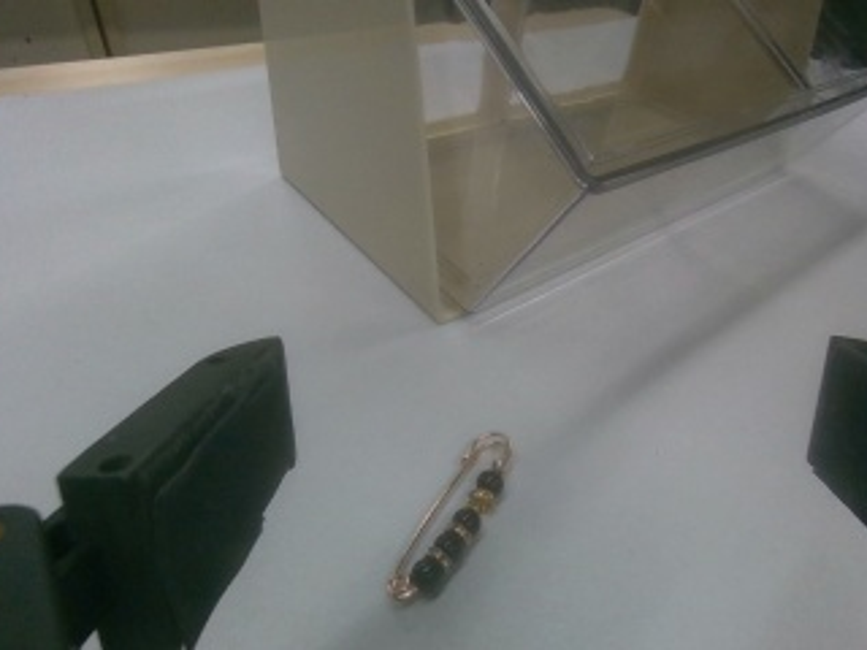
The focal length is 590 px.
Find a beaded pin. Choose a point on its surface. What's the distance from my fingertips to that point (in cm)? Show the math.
Where the fingertips would meet: pixel (540, 364), depth ≈ 11.4 cm
Beaded pin: pixel (413, 583), depth ≈ 14.5 cm
Forward = object depth − fingertip depth = 14.5 − 11.4 = 3.1 cm
Right of the fingertips ≈ -2.9 cm
Down from the fingertips ≈ 5.6 cm
Distance = √(forward² + right² + down²) = √(3.1² + (-2.9)² + 5.6²) = 7.0 cm
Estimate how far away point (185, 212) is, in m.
0.247
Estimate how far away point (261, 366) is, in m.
0.081
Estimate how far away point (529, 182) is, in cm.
16.7
